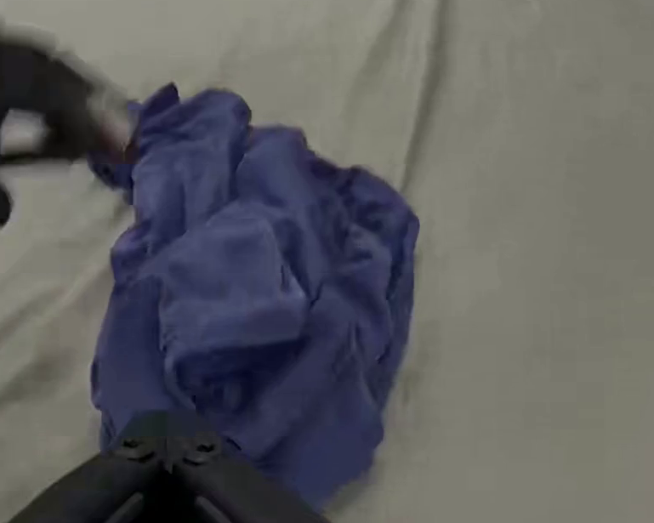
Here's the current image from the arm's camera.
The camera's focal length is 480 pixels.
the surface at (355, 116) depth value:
0.408 metres
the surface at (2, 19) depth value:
0.627 metres
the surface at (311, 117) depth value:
0.409 metres
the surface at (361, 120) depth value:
0.404 metres
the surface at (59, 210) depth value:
0.357 metres
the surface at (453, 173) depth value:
0.369 metres
